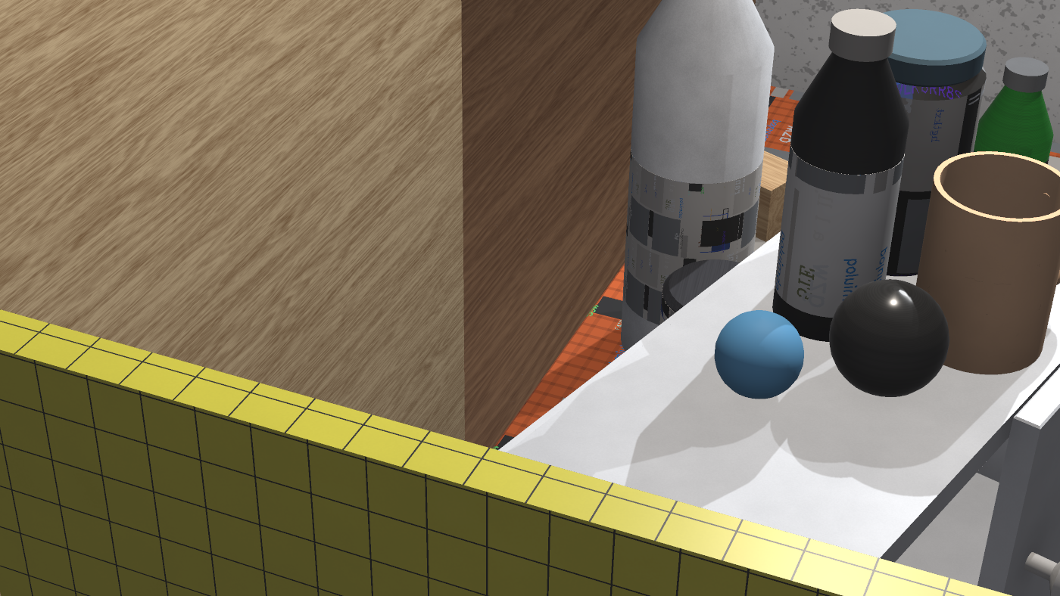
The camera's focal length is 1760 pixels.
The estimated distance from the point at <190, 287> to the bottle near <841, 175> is 0.64 metres.
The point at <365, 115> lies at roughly 1.55 metres from the camera.
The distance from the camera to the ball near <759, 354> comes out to 0.83 metres.
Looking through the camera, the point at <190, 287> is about 1.33 metres away.
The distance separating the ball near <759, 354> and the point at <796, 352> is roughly 0.02 metres.
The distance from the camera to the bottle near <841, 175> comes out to 0.84 metres.
